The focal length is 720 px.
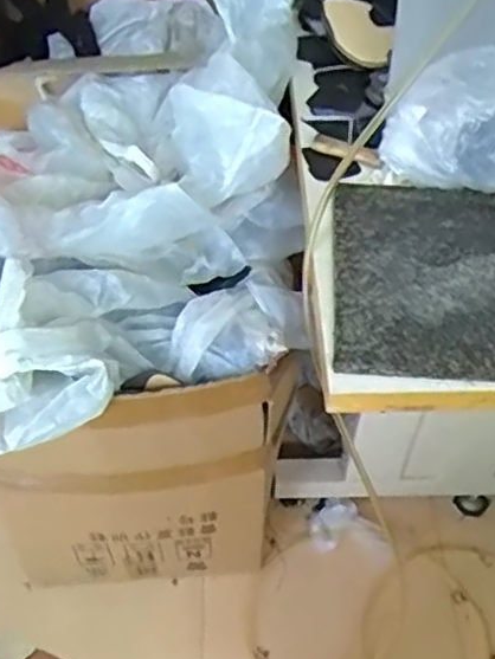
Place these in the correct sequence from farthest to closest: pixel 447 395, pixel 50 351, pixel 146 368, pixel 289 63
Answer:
pixel 289 63 > pixel 146 368 > pixel 50 351 > pixel 447 395

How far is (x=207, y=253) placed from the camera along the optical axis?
116.7 centimetres

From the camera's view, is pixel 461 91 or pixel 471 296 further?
pixel 461 91

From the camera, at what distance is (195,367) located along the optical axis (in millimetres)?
1034

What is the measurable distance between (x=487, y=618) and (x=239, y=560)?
0.490 metres

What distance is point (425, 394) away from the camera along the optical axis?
0.793 m

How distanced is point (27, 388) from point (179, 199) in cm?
34.7

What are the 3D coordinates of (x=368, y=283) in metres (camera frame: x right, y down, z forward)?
(0.147, -0.055, 0.872)

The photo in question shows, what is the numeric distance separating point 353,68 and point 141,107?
1.218ft

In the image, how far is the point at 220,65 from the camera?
42.50 inches

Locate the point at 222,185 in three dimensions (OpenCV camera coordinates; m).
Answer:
(-0.038, -0.217, 1.103)

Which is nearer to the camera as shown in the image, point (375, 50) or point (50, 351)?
point (50, 351)

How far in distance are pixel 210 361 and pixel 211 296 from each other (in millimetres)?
105

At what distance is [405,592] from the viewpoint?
134.5 cm

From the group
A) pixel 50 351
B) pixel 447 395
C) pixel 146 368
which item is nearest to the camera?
pixel 447 395

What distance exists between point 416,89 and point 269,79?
0.323m

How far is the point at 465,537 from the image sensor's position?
1.462 m

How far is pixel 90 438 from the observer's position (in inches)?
40.65

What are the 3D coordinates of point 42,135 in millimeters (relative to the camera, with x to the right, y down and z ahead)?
(-338, -317, 1214)

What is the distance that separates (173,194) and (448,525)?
90.3 centimetres

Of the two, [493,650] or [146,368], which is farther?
[493,650]

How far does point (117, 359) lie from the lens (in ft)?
3.342

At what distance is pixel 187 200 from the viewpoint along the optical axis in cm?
106.6
